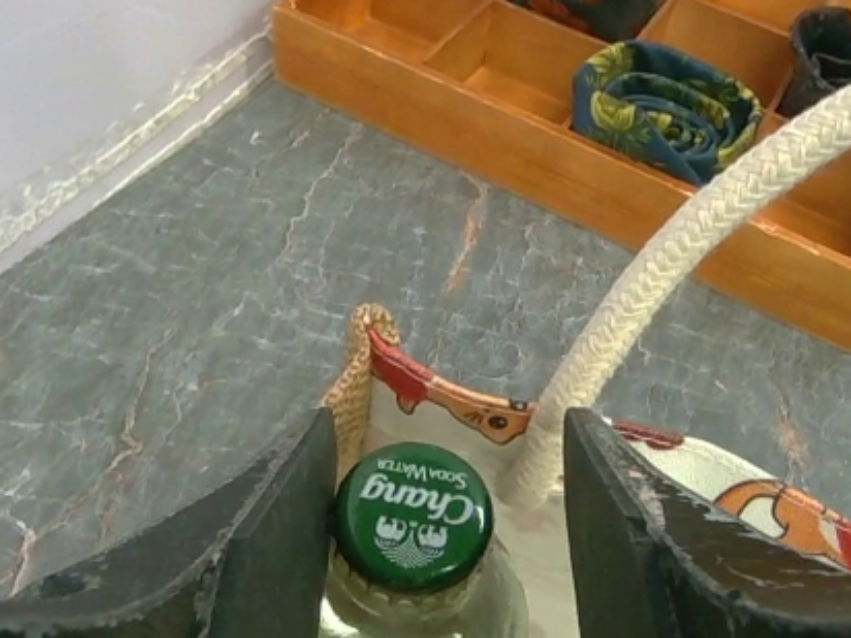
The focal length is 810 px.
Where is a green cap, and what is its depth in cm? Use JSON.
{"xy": [414, 521], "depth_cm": 13.2}
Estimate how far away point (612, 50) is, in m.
0.415
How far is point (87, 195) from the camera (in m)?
0.385
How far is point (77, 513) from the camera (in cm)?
29.6
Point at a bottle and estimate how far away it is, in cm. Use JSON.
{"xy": [422, 612], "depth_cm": 14.1}
